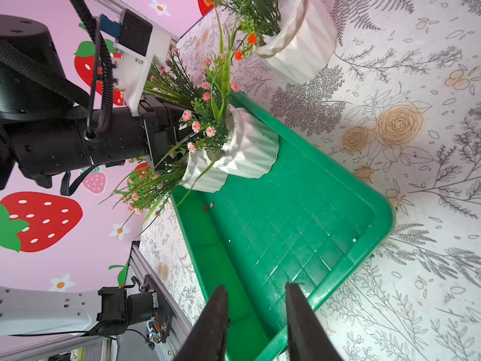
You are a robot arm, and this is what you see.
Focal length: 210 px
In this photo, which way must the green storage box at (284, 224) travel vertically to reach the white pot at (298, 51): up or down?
up

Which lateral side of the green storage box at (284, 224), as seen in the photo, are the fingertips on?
left

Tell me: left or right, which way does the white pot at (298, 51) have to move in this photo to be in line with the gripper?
left

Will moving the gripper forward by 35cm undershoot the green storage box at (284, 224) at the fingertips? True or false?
False

